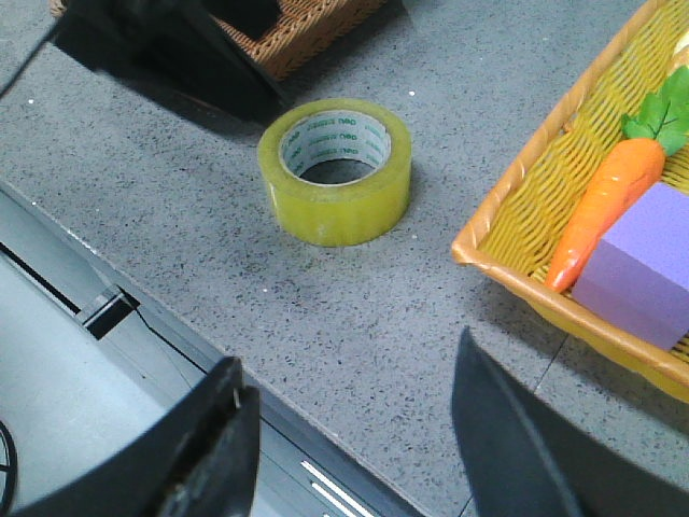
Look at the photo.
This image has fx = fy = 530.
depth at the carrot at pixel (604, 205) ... 34.3 cm
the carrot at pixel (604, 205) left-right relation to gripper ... right
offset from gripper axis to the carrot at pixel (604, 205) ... right 16.4 cm / down 2.5 cm
